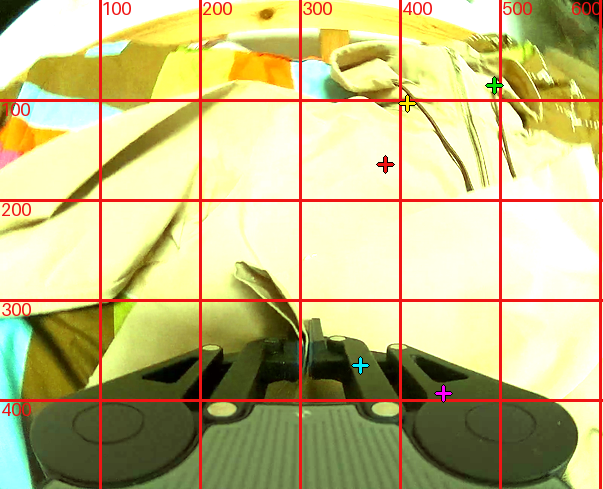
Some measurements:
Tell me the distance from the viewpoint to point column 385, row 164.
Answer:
9.3 inches.
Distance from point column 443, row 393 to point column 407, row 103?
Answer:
12.0 inches.
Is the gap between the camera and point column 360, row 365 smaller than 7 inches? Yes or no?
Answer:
Yes.
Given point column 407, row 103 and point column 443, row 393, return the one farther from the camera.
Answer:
Point column 407, row 103.
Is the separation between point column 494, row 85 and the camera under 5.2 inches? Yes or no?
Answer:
No.
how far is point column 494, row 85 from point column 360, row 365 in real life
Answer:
15.9 inches.
